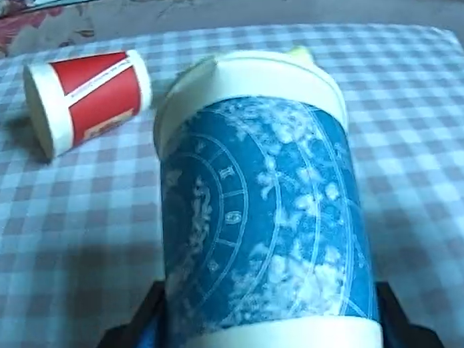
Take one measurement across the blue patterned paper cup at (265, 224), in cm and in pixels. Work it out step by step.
Real size ≈ 5.2 cm
Endpoints: (162, 235), (362, 214)
Size in pixels = √((362 − 162)² + (235 − 214)²) = 201 px
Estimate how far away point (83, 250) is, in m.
0.21
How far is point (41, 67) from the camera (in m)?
0.23
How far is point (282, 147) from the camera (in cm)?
10.0
